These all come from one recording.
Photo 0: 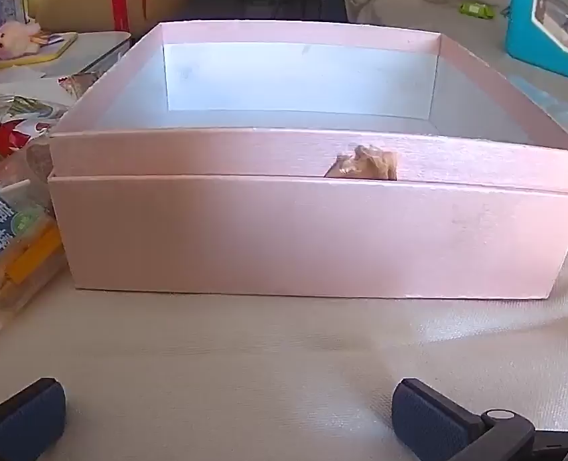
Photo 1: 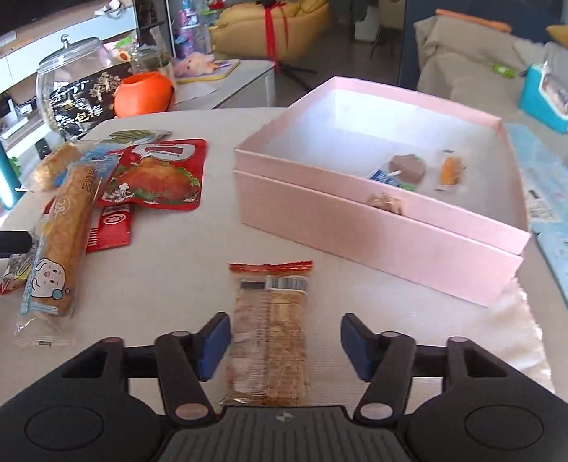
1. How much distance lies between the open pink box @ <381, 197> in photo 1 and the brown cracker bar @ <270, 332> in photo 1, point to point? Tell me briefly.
About 10 centimeters.
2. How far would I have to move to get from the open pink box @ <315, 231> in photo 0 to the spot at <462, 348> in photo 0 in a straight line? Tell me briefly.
roughly 7 centimeters
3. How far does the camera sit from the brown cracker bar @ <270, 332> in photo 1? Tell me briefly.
16 centimeters, roughly.
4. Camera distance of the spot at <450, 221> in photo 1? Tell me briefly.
Somewhere near 16 centimeters.
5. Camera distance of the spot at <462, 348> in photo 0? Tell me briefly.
Somewhere near 17 centimeters.
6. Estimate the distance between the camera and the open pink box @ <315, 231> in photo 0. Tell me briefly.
Somewhere near 17 centimeters.
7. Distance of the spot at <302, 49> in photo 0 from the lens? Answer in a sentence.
I'd say 33 centimeters.
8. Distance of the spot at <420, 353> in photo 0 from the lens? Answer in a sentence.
That's 17 centimeters.
